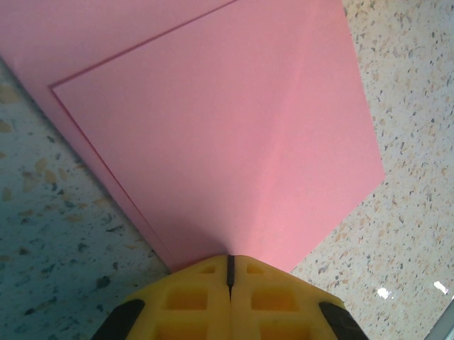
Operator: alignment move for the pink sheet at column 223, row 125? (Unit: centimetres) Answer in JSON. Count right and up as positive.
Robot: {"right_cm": -0.3, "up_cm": 4.7}
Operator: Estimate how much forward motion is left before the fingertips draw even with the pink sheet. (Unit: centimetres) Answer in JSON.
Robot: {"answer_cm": 1.3}
